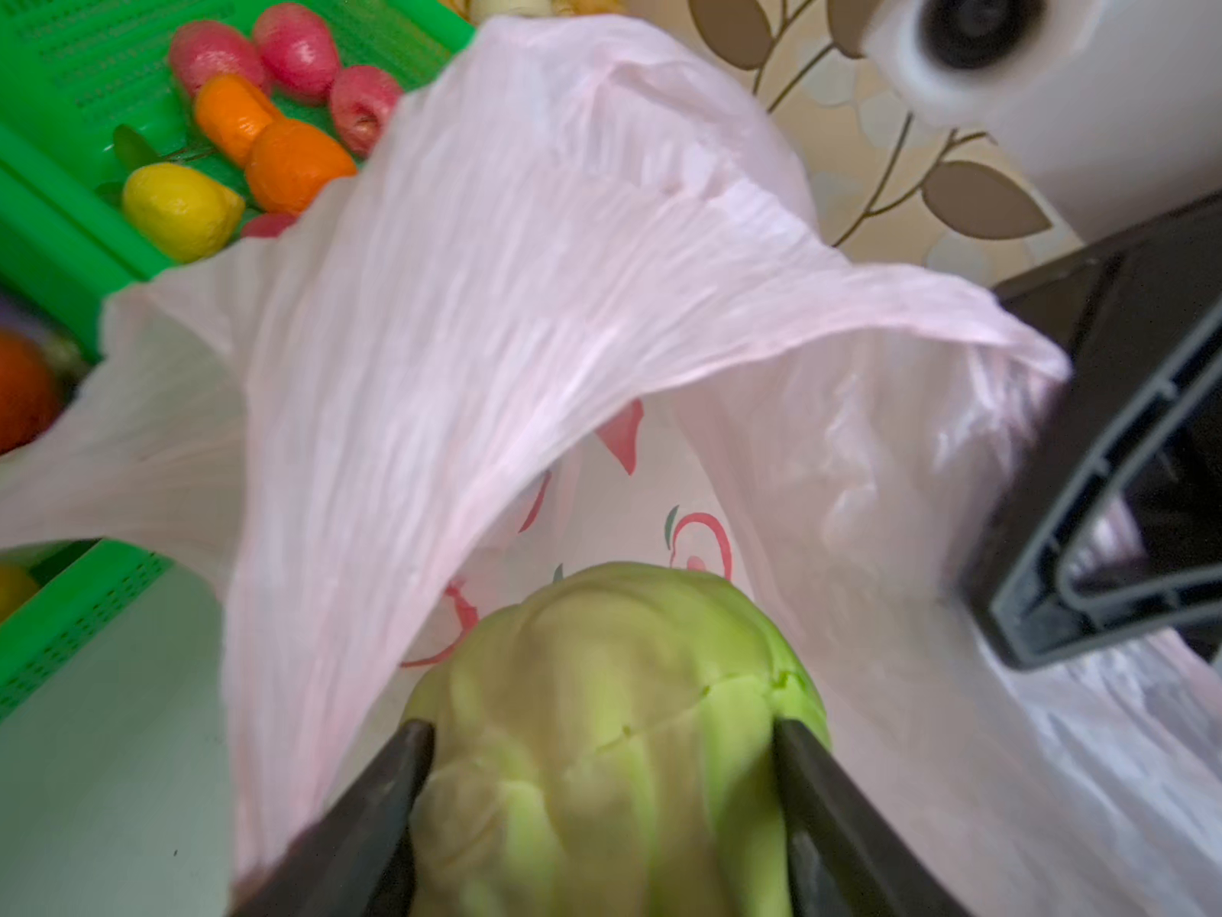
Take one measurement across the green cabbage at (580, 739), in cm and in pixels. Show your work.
Real span ≈ 6.0 cm
Edge pixels: (435, 739), (829, 739)
Span in pixels = 829 − 435 = 394 px
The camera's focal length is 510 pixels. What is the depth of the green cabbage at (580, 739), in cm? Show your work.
Distance = focal length × real span ÷ span in pixels = 510 × 6.0 ÷ 394 = 7.8 cm
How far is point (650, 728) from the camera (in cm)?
7.2
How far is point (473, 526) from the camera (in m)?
0.073
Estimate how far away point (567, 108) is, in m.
0.086
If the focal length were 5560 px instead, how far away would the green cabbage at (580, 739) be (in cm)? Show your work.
Distance = focal length × real span ÷ span in pixels = 5560 × 6.0 ÷ 394 = 84.7 cm
